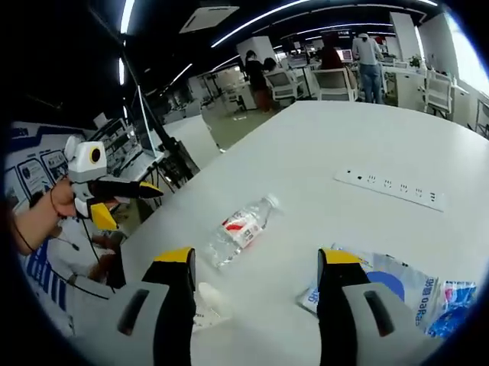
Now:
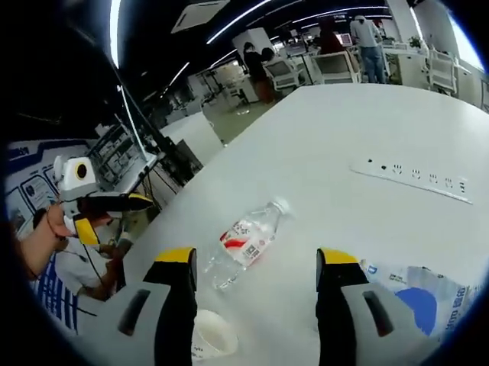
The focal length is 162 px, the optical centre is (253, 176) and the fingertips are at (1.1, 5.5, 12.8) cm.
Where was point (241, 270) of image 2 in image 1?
[237, 252]
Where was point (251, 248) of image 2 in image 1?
[247, 232]
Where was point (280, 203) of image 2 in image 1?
[272, 199]
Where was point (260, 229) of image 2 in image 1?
[255, 217]
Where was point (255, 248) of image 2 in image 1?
[250, 233]
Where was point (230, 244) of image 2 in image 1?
[230, 227]
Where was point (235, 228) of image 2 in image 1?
[235, 215]
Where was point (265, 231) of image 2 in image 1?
[258, 219]
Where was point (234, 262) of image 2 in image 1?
[233, 242]
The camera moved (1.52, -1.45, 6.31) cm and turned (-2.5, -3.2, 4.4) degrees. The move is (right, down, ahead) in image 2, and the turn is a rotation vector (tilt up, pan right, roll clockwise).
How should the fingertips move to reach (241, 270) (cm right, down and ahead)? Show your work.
Match in image 1: (237, 252)
Lens distortion: too large to triangulate
Depth by eye: about 22.1 cm
Right of the camera: about -1.8 cm
Down from the camera: about 14.6 cm
From the fingertips = (right, down, depth) - fingertips = (-1.8, 14.6, 22.1) - (1.1, 5.5, 12.8) = (-2.9, 9.1, 9.3) cm
Between the fingers? no
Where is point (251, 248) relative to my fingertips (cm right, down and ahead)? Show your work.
Match in image 1: (247, 232)
Lens distortion: too large to triangulate
Depth by eye: about 20.2 cm
Right of the camera: about -0.2 cm
Down from the camera: about 9.7 cm
From the fingertips = (right, down, depth) - fingertips = (-0.2, 9.7, 20.2) - (1.1, 5.5, 12.8) = (-1.3, 4.2, 7.4) cm
Between the fingers? no
